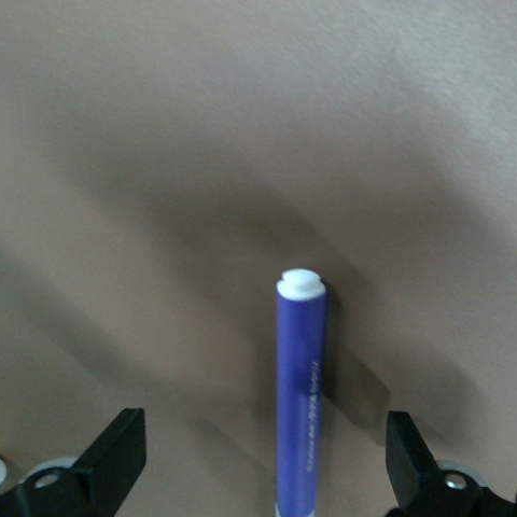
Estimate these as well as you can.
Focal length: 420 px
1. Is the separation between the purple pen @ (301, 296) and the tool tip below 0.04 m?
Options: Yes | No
No
